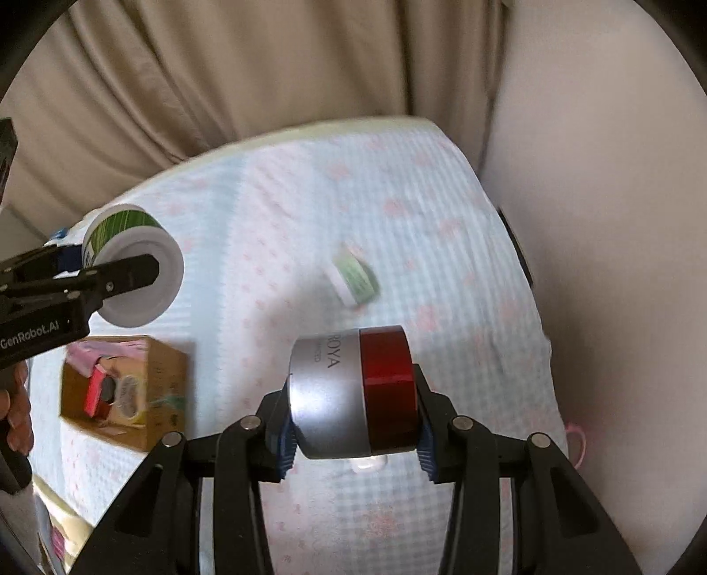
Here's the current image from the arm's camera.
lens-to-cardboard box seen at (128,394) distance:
339 mm
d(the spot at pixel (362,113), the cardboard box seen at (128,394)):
852 mm
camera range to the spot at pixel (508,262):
390 mm
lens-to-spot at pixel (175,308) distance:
421 mm
